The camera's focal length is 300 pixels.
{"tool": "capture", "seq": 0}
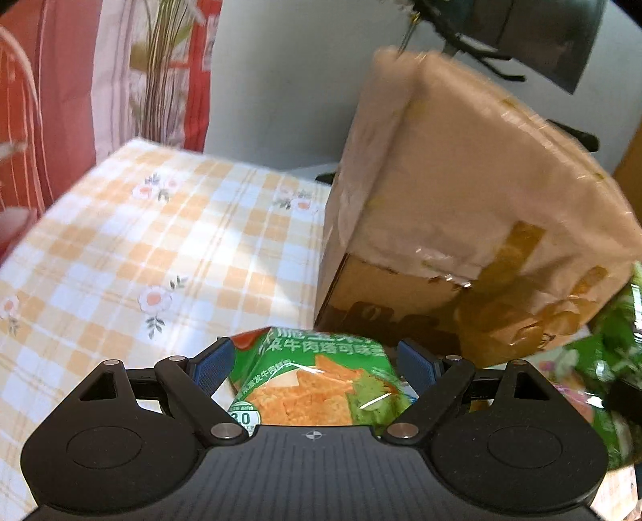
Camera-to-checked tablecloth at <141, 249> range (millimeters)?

263 mm.

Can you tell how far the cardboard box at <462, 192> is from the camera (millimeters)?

149 mm.

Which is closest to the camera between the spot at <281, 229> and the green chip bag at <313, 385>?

The green chip bag at <313, 385>.

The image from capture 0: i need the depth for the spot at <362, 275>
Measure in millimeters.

203 mm.

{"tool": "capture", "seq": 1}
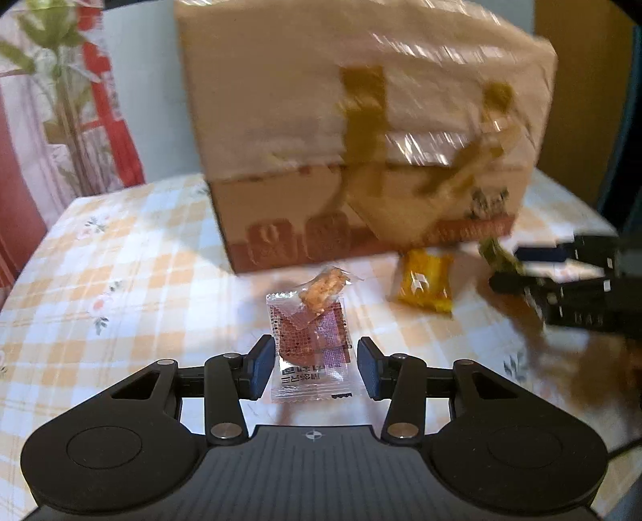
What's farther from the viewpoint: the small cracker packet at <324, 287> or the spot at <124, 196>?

The spot at <124, 196>.

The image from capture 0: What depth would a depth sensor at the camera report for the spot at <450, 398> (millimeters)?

71 mm.

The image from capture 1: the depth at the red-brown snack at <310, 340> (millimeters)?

152 mm.

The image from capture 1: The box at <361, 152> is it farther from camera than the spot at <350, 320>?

Nope.

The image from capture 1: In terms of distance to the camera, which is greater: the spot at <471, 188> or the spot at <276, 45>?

The spot at <471, 188>.

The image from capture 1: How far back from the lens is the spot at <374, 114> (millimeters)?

170 mm.

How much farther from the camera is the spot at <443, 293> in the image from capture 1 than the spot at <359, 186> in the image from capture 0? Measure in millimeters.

31 mm.

